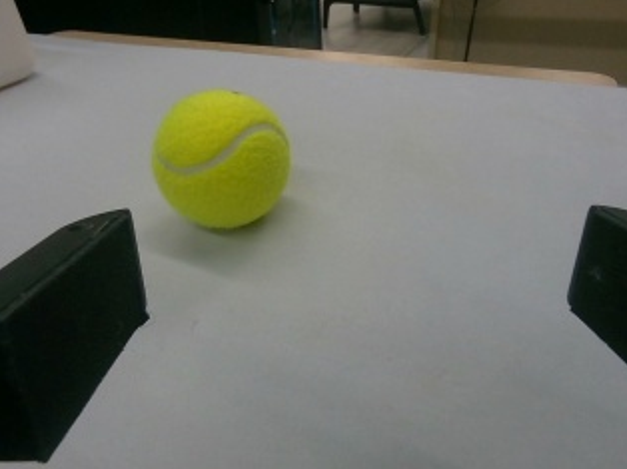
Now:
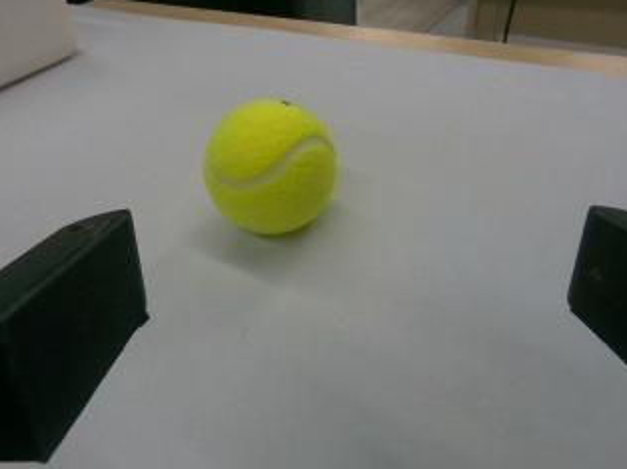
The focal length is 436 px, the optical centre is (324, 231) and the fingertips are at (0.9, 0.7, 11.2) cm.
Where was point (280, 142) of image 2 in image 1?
[228, 126]
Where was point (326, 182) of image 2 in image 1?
[279, 170]
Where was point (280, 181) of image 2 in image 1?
[229, 166]
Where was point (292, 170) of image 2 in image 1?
[242, 155]
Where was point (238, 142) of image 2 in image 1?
[185, 128]
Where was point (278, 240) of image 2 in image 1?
[232, 235]
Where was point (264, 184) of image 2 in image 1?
[212, 169]
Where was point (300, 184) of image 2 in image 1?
[251, 169]
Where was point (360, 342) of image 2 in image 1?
[319, 330]
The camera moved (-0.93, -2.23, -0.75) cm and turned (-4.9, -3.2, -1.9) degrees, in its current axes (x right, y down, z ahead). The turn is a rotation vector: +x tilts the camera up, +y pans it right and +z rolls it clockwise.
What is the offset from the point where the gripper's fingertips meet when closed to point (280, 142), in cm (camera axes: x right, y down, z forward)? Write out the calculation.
Match in image 1: (228, 126)
Lens distortion: small
Corrected for the turn = (228, 126) rotated by (4.9, 3.2, 1.9) degrees = (255, 84)
Parallax in y = 84 − 142 = -58 px
Pixels from centre = 84 − 231 = -147 px
Depth = (focal length × move down − pixels from centre × move ahead) / parallax = (436 × (-2.23) − (-147) × (-0.75)) / (-58) = (-972.28 − 110.25) / (-58) = -1082.53 / (-58) = 18.7 cm
Right of the camera = (x − centre x) × depth / focal length = (280 − 324) × 18.7 / 436 = -1.9 cm
Down from the camera = (y − centre y) × depth / focal length = (142 − 231) × 18.7 / 436 = -3.8 cm
From the fingertips = (right, down, depth) − fingertips = (-1.9, -3.8, 18.7) − (0.9, 0.7, 11.2) = (-2.8, -4.5, 7.5) cm
Between the fingers? no
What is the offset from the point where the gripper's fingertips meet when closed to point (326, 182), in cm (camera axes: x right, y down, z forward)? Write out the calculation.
Match in image 1: (279, 170)
Lens distortion: small
Corrected for the turn = (279, 170) rotated by (4.9, 3.2, 1.9) degrees = (306, 131)
Parallax in y = 131 − 182 = -51 px
Pixels from centre = 131 − 231 = -100 px
Depth = (focal length × move down − pixels from centre × move ahead) / parallax = (436 × (-2.23) − (-100) × (-0.75)) / (-51) = (-972.28 − 75) / (-51) = -1047.28 / (-51) = 20.5 cm
Right of the camera = (x − centre x) × depth / focal length = (326 − 324) × 20.5 / 436 = 0.1 cm
Down from the camera = (y − centre y) × depth / focal length = (182 − 231) × 20.5 / 436 = -2.3 cm
From the fingertips = (right, down, depth) − fingertips = (0.1, -2.3, 20.5) − (0.9, 0.7, 11.2) = (-0.8, -3.0, 9.3) cm
Between the fingers? no
